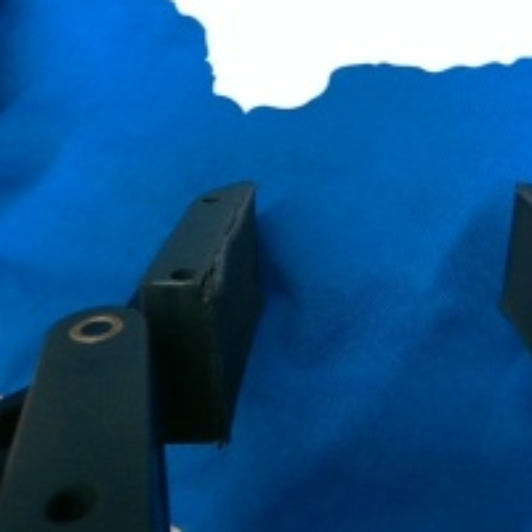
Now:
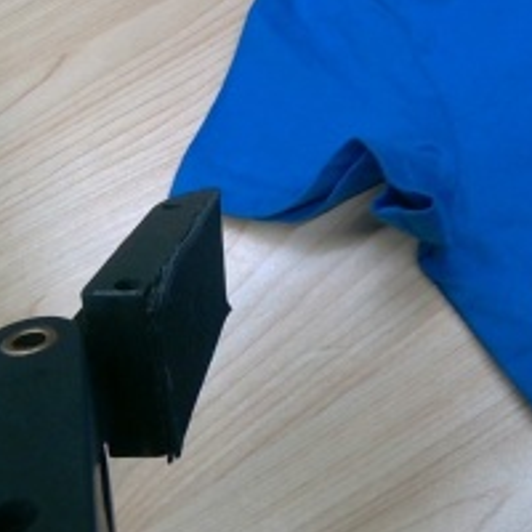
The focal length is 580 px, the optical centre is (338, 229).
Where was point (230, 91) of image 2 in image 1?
out of view
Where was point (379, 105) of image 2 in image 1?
out of view
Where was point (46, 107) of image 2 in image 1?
out of view
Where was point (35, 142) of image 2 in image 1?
out of view
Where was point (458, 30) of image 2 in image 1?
out of view
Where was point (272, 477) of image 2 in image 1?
out of view
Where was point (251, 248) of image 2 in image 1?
out of view
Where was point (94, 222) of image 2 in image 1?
out of view
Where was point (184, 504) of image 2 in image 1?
out of view
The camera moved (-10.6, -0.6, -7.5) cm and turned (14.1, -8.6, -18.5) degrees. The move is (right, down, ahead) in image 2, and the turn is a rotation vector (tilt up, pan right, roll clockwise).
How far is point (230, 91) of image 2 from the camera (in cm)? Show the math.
Same point in image 1: out of view, so can't triangulate
Estimated depth ≈ 22.6 cm
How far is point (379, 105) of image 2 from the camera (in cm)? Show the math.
Same point in image 1: out of view, so can't triangulate
Estimated depth ≈ 22.2 cm
